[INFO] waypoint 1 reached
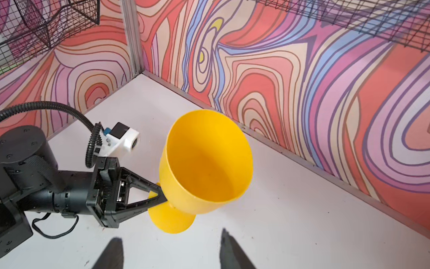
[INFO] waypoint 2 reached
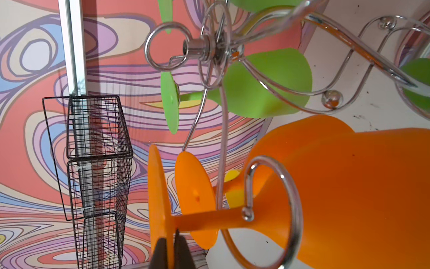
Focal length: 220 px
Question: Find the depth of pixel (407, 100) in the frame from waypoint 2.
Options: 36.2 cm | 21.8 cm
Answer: 36.2 cm

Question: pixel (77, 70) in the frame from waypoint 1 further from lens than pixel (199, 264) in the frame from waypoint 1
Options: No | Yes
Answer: Yes

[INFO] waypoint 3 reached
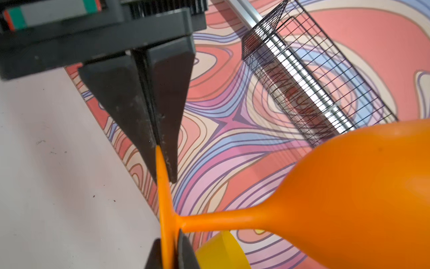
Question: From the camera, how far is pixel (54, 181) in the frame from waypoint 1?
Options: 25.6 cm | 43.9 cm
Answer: 25.6 cm

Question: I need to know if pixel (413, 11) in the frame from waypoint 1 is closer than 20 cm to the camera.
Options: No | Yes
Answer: No

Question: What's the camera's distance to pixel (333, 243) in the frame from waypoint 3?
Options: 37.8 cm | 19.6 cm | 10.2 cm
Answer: 10.2 cm

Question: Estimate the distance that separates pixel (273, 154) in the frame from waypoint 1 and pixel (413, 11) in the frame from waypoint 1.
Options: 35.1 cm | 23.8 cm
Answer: 35.1 cm

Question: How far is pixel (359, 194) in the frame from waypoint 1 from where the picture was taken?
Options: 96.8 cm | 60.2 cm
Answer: 60.2 cm

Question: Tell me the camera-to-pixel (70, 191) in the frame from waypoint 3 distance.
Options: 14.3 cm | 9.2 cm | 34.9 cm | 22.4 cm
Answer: 34.9 cm

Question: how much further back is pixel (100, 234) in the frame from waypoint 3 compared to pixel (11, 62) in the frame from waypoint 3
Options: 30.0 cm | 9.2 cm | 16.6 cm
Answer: 30.0 cm

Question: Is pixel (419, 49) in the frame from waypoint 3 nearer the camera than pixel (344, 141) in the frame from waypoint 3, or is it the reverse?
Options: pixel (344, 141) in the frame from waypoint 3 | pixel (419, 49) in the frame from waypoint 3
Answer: pixel (344, 141) in the frame from waypoint 3

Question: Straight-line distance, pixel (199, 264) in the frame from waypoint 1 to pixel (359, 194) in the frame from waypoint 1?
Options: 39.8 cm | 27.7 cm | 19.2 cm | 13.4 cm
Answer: 39.8 cm

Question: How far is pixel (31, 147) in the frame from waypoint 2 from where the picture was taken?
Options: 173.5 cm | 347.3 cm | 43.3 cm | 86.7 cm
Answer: 43.3 cm

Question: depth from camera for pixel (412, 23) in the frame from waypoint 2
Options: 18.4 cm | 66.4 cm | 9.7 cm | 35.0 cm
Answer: 35.0 cm

